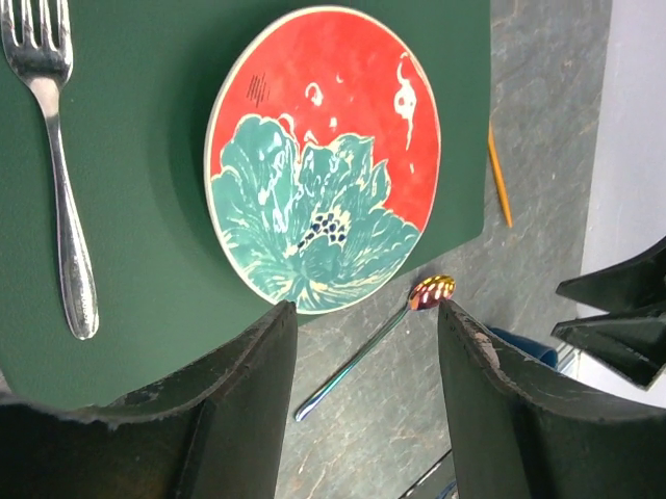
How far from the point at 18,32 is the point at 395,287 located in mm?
335

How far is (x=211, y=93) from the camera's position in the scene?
0.925 ft

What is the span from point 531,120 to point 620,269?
23.4cm

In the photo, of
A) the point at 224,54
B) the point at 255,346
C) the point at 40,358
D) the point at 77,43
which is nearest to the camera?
the point at 255,346

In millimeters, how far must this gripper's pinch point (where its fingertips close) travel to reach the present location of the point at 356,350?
289

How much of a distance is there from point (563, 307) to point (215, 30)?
719 millimetres

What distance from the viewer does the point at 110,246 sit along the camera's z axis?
26.7cm

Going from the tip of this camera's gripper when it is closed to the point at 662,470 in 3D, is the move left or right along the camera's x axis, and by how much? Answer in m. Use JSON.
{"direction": "right", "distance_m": 0.019}

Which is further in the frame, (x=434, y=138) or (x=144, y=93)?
(x=434, y=138)

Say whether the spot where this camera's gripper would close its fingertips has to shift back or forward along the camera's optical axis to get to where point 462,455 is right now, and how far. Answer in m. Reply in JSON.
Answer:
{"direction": "back", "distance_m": 0.044}

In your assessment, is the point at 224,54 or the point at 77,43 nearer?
the point at 77,43

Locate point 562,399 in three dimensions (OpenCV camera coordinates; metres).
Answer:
(0.036, 0.024, 0.068)

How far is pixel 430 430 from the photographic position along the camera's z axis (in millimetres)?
553

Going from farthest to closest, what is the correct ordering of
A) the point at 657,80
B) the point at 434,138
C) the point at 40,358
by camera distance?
the point at 657,80 → the point at 434,138 → the point at 40,358

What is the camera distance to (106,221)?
0.861ft

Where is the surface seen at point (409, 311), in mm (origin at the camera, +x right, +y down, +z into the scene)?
(81, 65, 466)

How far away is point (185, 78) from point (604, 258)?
0.770 metres

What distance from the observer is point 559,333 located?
1.192ft

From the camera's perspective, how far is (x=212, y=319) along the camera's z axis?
1.050 ft

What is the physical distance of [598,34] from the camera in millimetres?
611

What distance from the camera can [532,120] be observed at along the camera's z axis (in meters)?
0.540

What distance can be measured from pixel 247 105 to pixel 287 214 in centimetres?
8.1

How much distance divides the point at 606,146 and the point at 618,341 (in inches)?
19.20

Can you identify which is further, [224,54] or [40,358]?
[224,54]

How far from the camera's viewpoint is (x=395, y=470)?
522mm

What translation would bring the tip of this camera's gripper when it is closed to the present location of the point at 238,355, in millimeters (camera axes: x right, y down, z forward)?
(-31, 4, -51)

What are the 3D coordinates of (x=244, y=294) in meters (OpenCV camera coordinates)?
(-0.063, 0.033, 0.331)
